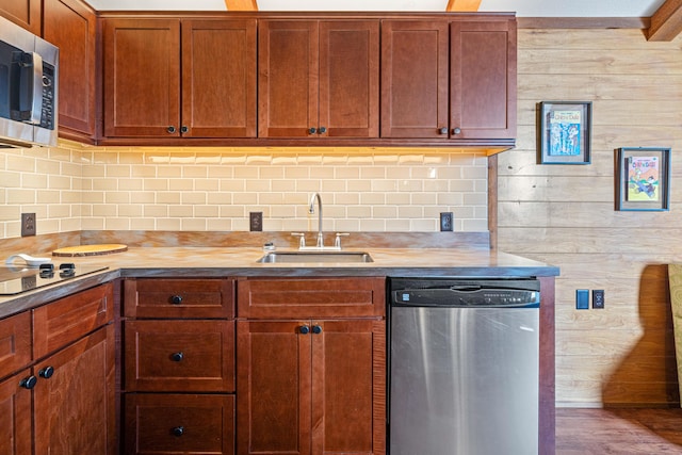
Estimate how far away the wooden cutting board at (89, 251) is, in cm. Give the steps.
Opposite edges: (51, 254), (127, 246)
Real size ≈ 37.5 cm
Size in pixels = √((127 - 51)² + (254 - 246)²) = 76 px
Focal length ≈ 430 px
Distance from the camera = focal length · real size / size in pixels = 430 · 37.5 / 76 = 212.2 cm
